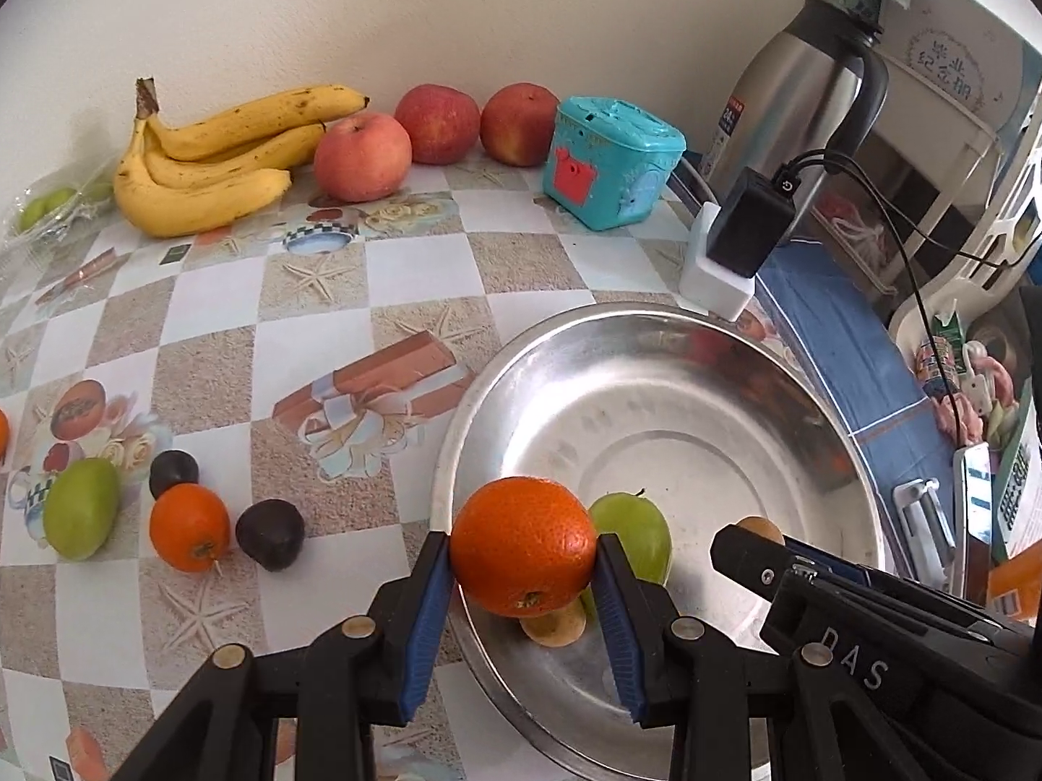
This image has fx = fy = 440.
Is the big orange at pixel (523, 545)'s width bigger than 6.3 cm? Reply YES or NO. NO
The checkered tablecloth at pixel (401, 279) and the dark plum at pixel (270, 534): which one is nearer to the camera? the dark plum
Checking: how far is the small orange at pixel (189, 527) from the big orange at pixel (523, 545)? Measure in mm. around 130 mm
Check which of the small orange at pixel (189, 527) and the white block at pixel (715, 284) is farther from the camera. the white block
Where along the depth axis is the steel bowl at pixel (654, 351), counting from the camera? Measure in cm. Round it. around 23 cm
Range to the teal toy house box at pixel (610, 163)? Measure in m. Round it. around 0.26 m
